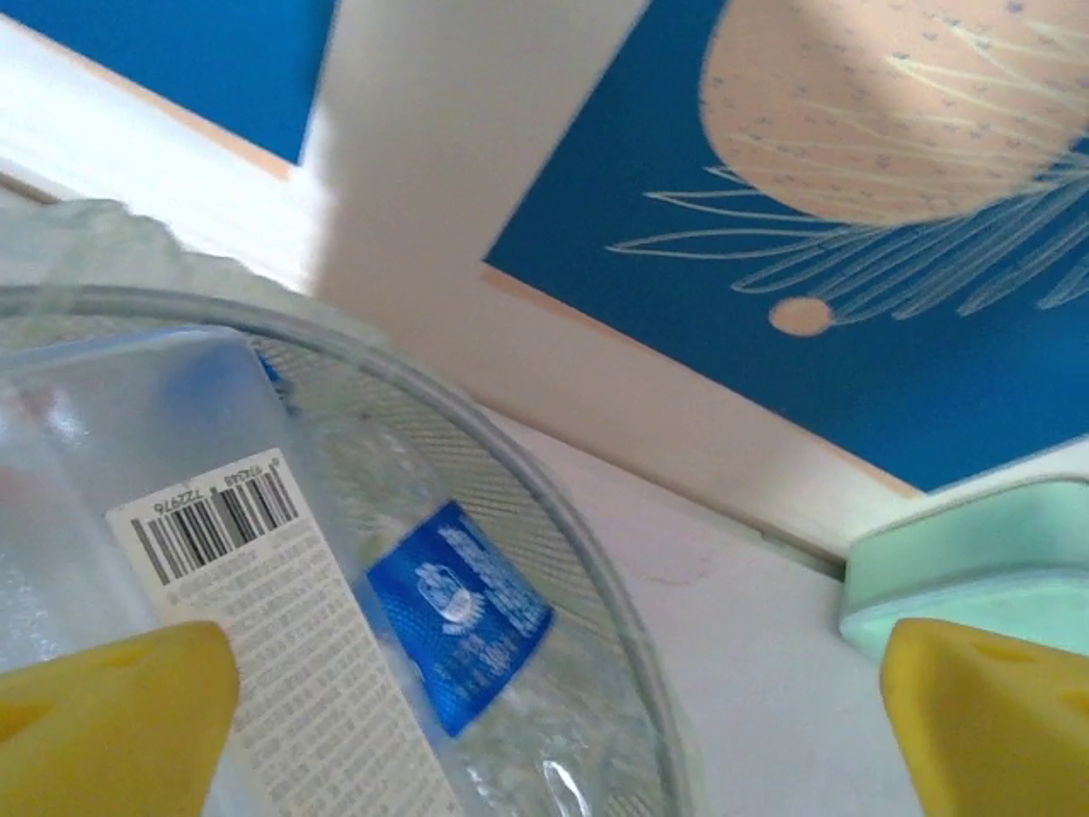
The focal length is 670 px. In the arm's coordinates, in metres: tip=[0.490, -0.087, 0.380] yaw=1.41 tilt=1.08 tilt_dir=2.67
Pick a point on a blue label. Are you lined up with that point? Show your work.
Blue label: at (456, 613)
Going straight down, the gripper lands at: (401, 714)
Offset right in the image ≈ 0.008 m
Offset up in the image ≈ 0.020 m
Image right, in the arm's axes = (cos(yaw), sin(yaw)) = (cos(1.41), sin(1.41)) = (0.160, 0.987)
Image up, in the arm's axes = (-sin(yaw), cos(yaw)) = (-0.987, 0.160)
Move = offset right × image right + offset up × image up = 0.008 × (0.160, 0.987) + 0.020 × (-0.987, 0.160) = (-0.018, 0.011) m
Goal = tip + move = (0.490, -0.087) + (-0.018, 0.011) = (0.472, -0.076) m
Length of the move = √((-0.018)² + 0.011²) = 0.021 m
Lined up (within 0.02 m)? 0.021 ≥ 0.02, so no
